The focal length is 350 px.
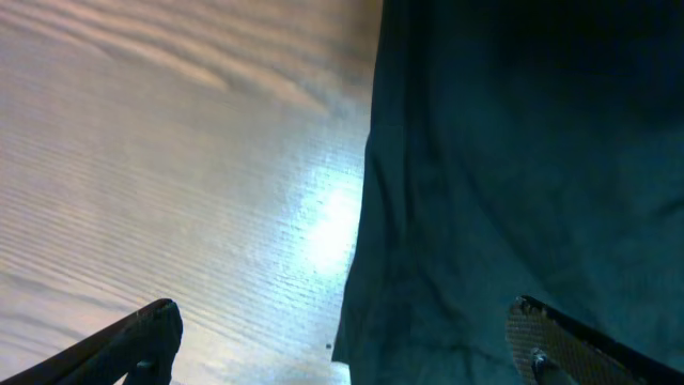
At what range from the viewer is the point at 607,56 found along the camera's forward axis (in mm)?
156

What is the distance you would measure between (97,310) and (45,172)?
0.377ft

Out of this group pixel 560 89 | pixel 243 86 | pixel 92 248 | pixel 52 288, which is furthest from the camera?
pixel 52 288

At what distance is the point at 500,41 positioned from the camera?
0.528 feet

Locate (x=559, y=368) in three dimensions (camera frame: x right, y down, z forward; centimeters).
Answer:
(4.6, 3.7, 7.3)

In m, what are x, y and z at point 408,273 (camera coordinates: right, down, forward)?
(0.039, 0.049, 0.212)

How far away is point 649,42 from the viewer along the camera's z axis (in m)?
0.151

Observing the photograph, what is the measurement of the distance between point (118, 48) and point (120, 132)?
1.94 inches

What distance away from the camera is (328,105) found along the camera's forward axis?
18.6 cm

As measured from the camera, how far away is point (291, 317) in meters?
0.241

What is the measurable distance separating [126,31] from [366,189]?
16.1 cm

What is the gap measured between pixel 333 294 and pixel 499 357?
0.371 ft

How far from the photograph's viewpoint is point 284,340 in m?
0.250

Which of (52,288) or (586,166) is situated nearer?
(586,166)

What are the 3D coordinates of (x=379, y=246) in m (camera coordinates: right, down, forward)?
(0.021, 0.032, 0.210)

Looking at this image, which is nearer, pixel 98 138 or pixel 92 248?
pixel 98 138

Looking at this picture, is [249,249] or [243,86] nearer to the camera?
[243,86]

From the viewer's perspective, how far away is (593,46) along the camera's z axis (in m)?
0.155

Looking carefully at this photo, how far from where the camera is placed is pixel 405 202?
19.7 cm

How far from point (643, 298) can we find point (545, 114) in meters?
0.120

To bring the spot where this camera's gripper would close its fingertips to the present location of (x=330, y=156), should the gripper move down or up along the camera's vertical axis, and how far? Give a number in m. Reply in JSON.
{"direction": "up", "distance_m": 0.054}

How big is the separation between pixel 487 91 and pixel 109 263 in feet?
0.914

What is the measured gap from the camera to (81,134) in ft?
0.722

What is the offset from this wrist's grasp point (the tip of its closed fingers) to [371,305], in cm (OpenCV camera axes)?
(1.8, 3.9, 13.0)

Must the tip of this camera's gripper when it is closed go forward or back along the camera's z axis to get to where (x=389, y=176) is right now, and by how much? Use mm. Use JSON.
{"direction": "forward", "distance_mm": 98}

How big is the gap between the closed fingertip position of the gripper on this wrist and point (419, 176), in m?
0.112

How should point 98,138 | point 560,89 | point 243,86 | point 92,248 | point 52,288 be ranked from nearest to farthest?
point 560,89
point 243,86
point 98,138
point 92,248
point 52,288
